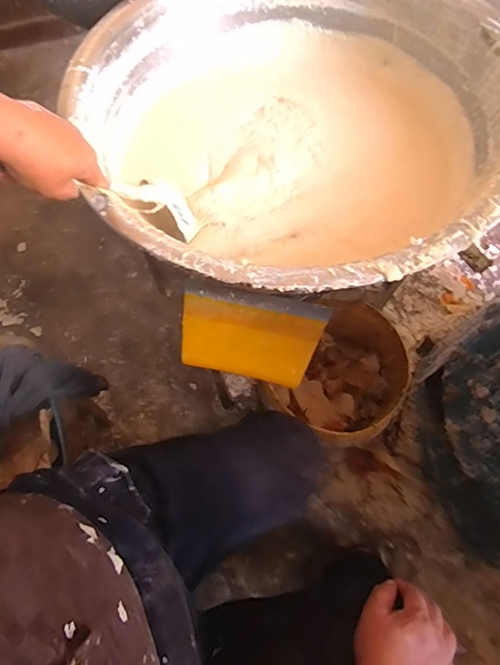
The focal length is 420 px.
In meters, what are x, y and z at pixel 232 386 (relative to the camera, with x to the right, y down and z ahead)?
(-0.023, 0.066, 0.536)

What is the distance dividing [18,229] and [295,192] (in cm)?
107.6

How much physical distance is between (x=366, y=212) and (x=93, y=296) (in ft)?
2.79

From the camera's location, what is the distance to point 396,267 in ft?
1.30

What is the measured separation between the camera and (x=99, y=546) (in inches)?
13.97

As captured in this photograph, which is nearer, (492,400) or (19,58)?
(492,400)

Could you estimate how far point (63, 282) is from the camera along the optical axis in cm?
117.8

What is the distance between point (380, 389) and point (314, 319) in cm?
38.9

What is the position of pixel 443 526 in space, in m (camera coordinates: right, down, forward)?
(0.408, 0.408, 0.978)

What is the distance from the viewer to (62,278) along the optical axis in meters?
1.19

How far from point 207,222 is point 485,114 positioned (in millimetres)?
381

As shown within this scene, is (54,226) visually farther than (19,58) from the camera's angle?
No

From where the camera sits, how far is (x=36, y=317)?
1.12 metres

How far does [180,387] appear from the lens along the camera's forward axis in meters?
1.06

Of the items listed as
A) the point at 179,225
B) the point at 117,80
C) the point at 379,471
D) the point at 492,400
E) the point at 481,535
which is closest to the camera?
the point at 179,225

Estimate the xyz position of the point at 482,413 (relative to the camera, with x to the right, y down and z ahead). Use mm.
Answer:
(365, 124, 712)

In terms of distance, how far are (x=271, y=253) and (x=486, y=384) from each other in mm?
423

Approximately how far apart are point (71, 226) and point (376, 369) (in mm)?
994

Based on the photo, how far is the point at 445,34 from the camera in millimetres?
566

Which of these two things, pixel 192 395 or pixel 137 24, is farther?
pixel 192 395

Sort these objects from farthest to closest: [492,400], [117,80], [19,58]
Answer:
[19,58], [492,400], [117,80]

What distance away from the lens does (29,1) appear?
1443mm

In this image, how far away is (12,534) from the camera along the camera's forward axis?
0.891 ft
